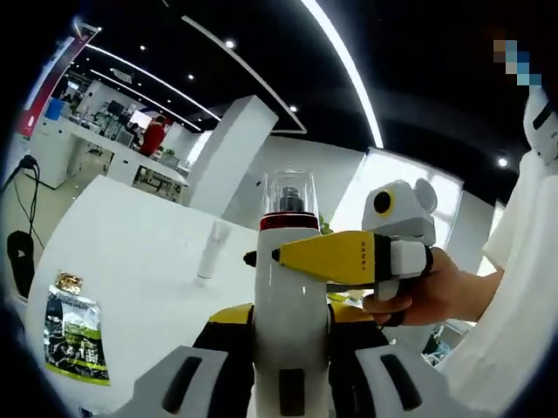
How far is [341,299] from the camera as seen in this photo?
2.841ft

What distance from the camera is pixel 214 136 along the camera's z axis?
276.8cm

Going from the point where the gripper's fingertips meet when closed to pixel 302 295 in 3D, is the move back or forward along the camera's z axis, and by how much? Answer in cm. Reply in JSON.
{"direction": "back", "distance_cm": 4.2}

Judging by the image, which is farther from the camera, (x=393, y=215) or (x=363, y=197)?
(x=363, y=197)

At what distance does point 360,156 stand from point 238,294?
3.029 meters

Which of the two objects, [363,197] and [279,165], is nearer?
[363,197]

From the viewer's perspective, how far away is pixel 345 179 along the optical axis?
287.1 cm

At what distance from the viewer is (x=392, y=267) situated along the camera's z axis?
0.310ft

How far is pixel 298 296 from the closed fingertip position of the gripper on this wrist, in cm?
4.5

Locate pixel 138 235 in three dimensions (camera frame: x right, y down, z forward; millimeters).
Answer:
(-483, 48, 450)

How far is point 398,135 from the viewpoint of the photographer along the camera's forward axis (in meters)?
2.223

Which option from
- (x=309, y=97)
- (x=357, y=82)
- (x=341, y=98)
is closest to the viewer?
(x=357, y=82)

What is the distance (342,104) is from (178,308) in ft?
9.859

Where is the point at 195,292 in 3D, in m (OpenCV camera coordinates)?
(-0.234, 0.181, 0.402)

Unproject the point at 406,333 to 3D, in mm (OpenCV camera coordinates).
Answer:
(749, 713, 816)

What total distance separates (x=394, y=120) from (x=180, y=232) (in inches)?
109.25

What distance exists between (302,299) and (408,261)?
0.226 ft

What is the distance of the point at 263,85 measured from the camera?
2287mm

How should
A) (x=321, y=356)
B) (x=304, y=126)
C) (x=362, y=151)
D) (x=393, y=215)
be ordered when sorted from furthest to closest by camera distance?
1. (x=304, y=126)
2. (x=362, y=151)
3. (x=393, y=215)
4. (x=321, y=356)

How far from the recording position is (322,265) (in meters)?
0.082

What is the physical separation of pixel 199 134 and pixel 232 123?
4.172 metres

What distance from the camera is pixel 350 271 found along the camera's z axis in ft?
0.271

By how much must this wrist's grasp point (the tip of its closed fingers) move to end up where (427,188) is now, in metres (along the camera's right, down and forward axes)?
(0.149, -0.084, 0.026)

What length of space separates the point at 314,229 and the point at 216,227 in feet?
1.215

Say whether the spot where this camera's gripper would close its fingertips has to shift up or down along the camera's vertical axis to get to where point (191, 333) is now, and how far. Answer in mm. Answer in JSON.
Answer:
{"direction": "down", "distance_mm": 165}

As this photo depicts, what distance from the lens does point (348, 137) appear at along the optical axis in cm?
305.6
